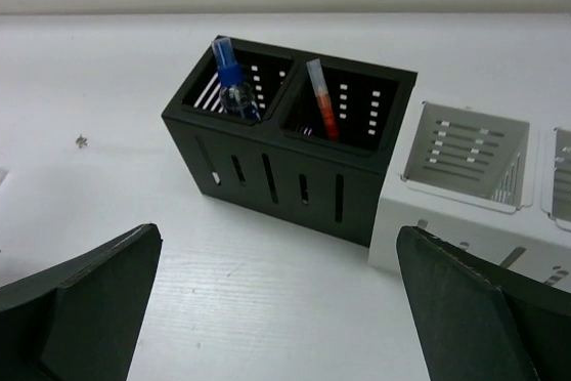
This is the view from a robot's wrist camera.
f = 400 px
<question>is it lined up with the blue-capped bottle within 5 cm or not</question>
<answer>Nope</answer>
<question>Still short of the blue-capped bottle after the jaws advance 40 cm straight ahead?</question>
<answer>Nope</answer>
